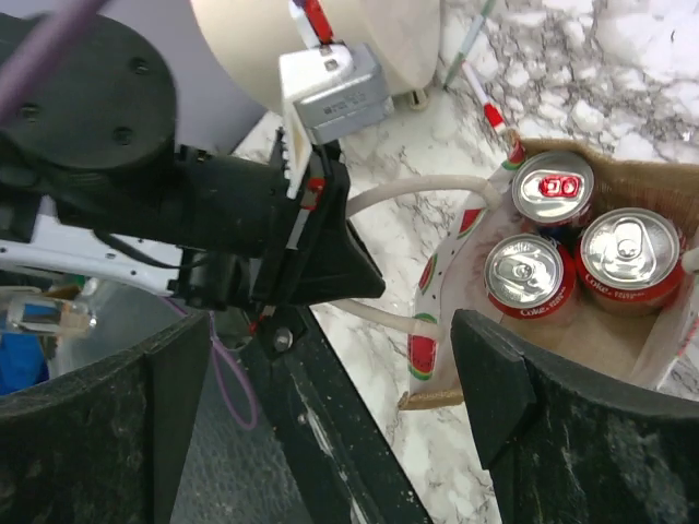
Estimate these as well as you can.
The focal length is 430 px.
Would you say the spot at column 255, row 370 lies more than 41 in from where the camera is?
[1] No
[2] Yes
[1] No
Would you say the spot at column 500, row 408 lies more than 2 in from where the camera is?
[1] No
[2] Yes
[2] Yes
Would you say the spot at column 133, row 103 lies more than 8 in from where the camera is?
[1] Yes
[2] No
[2] No
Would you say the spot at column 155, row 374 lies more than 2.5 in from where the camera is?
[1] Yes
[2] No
[1] Yes
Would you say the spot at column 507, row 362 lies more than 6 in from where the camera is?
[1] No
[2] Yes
[1] No
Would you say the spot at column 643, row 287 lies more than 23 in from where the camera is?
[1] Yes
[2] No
[2] No
